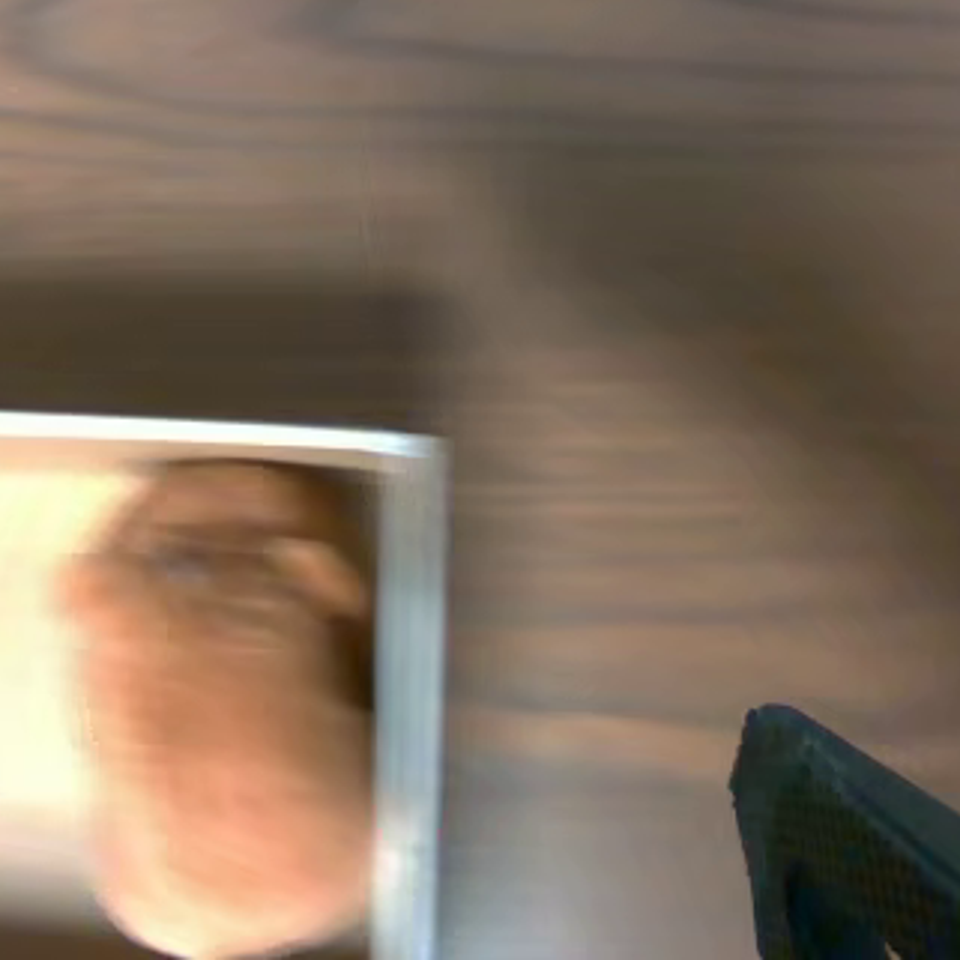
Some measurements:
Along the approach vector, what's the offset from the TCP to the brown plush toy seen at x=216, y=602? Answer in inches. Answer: 4.3 in
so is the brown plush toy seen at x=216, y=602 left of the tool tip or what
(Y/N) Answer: Y
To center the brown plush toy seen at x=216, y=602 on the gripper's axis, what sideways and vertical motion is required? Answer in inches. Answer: 1.2 in to the left and 2.2 in down
